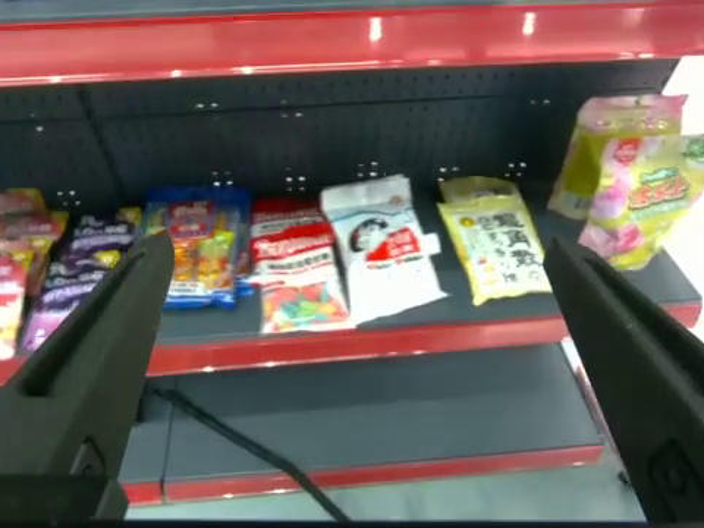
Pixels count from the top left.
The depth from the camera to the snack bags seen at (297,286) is 66.2 cm.
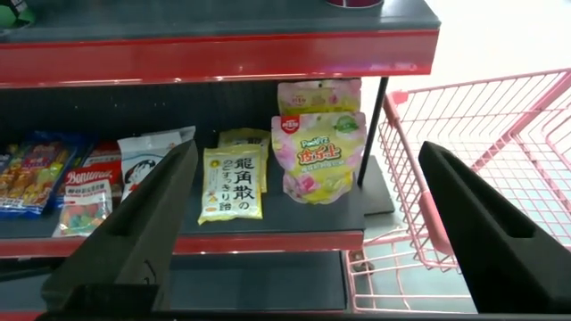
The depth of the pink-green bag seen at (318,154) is 54.0 cm.
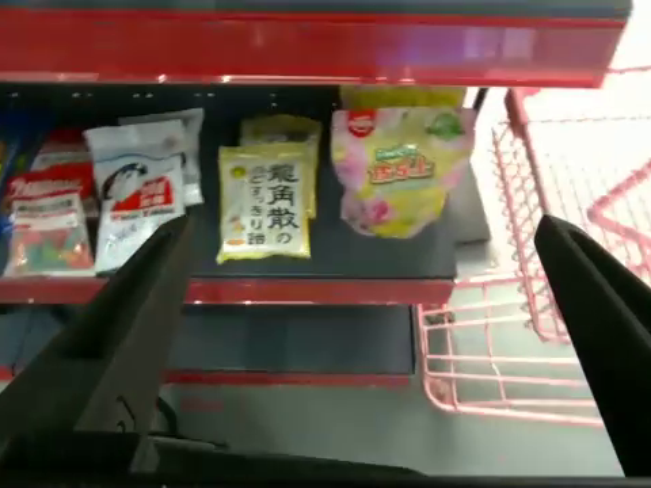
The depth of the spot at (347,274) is 62.1 cm.
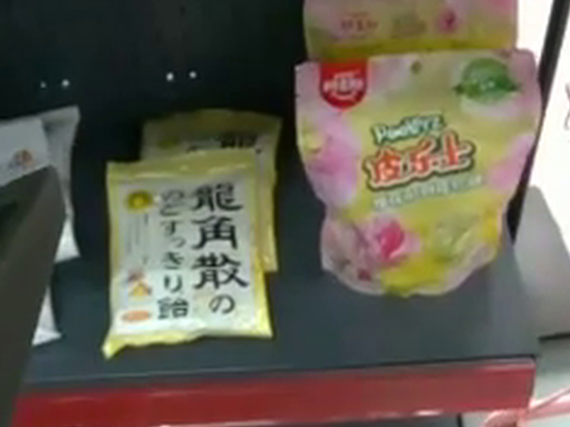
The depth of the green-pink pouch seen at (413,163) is 56.9 cm.
